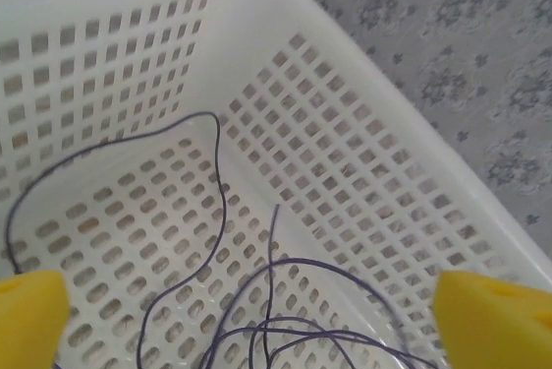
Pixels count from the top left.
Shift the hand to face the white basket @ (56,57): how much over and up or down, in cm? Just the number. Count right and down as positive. -6.8, -4.2
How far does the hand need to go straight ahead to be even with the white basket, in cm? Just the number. 6.5
